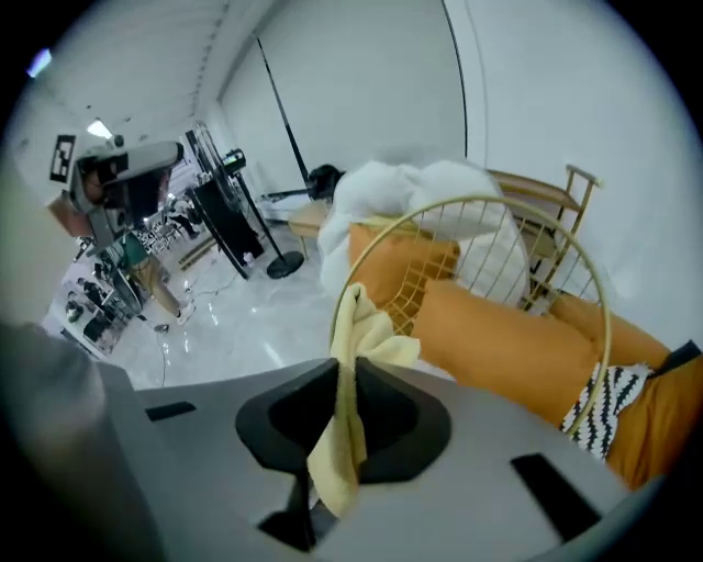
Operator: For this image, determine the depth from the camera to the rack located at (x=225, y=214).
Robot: Its depth is about 149.4 cm.
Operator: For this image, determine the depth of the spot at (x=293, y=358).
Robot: Its depth is about 93.1 cm.
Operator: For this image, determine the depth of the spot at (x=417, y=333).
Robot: Its depth is about 35.7 cm.
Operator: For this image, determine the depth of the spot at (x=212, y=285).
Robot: Its depth is about 168.1 cm.
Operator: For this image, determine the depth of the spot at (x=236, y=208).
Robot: Its depth is about 117.5 cm.
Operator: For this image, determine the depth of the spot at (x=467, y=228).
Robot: Its depth is about 41.9 cm.
